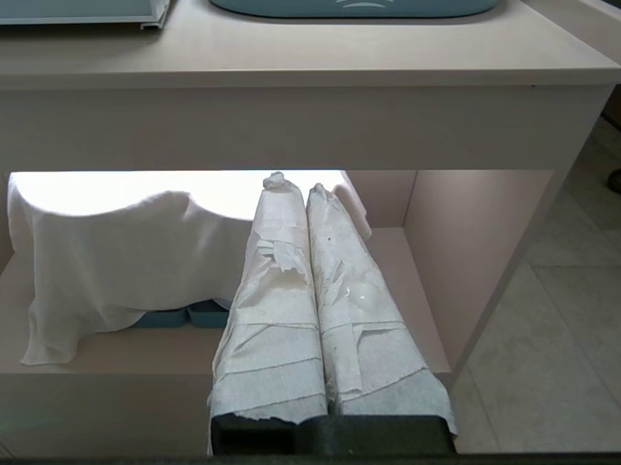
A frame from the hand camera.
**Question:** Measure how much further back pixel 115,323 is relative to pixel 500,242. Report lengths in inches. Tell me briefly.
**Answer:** Pixel 115,323 is farther by 4.9 in.

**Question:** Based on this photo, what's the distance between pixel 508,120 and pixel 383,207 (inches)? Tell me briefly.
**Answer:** About 20.7 in.

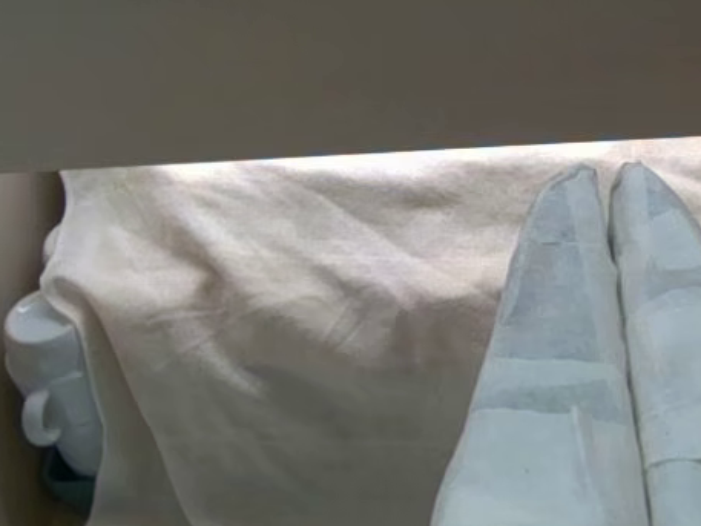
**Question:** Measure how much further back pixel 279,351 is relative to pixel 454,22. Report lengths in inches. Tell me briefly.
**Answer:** Pixel 279,351 is farther by 12.5 in.

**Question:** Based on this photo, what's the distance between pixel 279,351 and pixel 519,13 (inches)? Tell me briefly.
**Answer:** About 14.5 in.

